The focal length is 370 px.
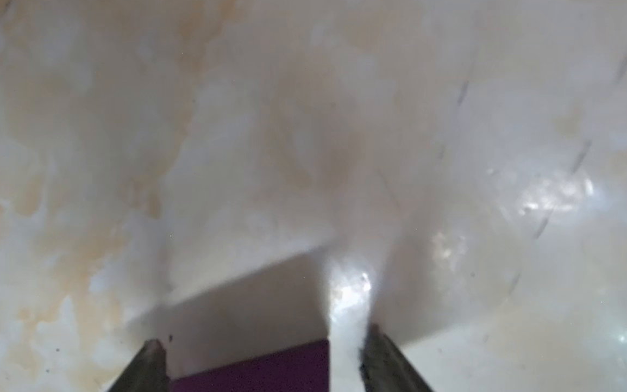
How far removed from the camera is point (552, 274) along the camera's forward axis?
91 mm

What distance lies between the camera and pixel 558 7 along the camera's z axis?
67 mm

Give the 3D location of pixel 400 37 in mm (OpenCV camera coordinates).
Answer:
(16, -29, 70)

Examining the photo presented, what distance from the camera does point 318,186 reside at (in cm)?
8.5

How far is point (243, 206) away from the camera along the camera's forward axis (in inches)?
3.48

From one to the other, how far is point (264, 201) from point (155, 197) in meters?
0.028

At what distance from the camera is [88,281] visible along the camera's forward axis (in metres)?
0.102

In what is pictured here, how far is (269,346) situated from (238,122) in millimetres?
61

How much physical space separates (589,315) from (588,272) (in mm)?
11

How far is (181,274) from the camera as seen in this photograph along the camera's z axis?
9.9cm

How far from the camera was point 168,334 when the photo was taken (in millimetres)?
109

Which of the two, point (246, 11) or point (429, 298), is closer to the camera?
point (246, 11)

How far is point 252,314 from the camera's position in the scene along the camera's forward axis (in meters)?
0.103

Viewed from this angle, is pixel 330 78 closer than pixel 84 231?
Yes

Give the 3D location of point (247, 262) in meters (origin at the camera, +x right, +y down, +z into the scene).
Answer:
(-0.018, 0.016, 0.095)

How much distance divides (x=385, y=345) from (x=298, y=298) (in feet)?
0.076

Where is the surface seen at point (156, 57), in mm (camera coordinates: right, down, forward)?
(-35, -28, 73)

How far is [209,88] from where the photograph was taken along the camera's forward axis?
76mm

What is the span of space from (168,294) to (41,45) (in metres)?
0.068

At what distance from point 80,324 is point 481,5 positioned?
131 millimetres

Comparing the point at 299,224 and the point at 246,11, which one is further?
the point at 299,224
